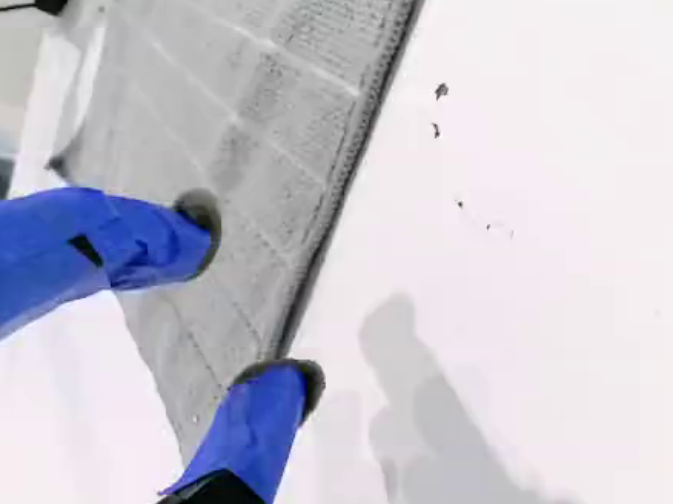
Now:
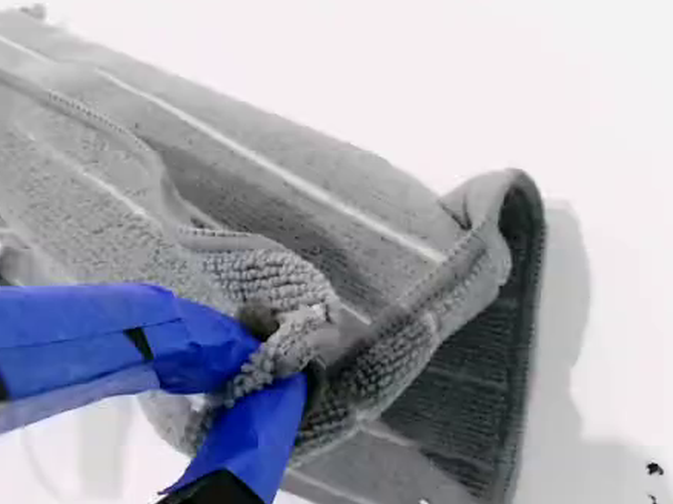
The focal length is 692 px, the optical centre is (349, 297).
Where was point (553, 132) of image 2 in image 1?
out of view
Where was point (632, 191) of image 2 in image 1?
out of view
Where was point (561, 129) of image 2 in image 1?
out of view
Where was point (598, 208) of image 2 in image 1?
out of view
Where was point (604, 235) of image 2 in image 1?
out of view
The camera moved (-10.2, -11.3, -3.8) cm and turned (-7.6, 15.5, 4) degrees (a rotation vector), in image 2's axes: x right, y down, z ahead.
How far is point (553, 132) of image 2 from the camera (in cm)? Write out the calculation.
Same point in image 1: out of view, so can't triangulate
Depth by eye ≈ 18.3 cm
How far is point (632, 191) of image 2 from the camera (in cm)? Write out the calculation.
Same point in image 1: out of view, so can't triangulate
Depth by eye ≈ 17.4 cm
